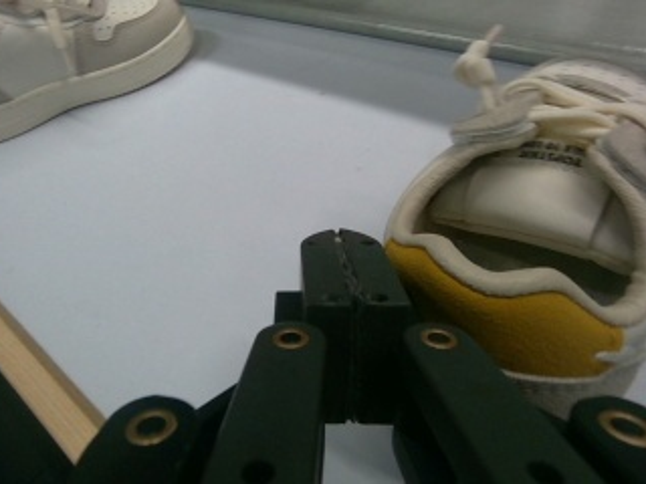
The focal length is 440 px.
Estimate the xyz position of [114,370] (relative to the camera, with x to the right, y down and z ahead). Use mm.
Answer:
(-78, 48, 158)

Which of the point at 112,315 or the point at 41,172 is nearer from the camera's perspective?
the point at 112,315

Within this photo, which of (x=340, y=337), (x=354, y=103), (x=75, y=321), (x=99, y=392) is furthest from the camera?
(x=354, y=103)

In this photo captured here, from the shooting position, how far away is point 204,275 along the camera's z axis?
179 mm

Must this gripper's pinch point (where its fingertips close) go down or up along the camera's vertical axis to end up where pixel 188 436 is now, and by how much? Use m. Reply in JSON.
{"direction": "down", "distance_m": 0.018}

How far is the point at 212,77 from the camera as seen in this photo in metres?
0.28

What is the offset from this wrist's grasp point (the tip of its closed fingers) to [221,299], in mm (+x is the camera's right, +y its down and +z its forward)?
(-43, 16, 59)

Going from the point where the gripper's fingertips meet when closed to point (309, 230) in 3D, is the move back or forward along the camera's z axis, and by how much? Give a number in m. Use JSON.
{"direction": "forward", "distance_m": 0.073}

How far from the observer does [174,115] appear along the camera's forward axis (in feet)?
0.84

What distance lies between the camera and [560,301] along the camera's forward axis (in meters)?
0.08

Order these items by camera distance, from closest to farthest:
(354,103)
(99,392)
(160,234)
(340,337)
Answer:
1. (340,337)
2. (99,392)
3. (160,234)
4. (354,103)

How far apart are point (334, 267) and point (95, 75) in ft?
0.82

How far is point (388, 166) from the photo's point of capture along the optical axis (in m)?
0.20

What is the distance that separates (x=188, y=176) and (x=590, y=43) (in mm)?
221

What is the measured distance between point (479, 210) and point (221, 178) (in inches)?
5.53

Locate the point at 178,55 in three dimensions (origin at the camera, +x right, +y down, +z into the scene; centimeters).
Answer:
(-9.6, -12.4, 28.5)

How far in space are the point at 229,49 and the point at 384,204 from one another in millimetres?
183

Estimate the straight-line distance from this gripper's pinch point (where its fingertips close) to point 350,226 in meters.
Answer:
0.07

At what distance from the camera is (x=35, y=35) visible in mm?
238

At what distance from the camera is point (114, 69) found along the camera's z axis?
266mm

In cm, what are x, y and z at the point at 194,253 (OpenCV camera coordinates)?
(-5.6, 0.5, 18.8)

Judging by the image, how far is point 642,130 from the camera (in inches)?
4.69

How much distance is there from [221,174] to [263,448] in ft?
0.60

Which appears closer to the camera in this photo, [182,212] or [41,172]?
[182,212]

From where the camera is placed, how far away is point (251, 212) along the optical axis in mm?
198

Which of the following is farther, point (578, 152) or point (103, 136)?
point (103, 136)

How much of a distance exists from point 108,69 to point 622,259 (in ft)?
0.92
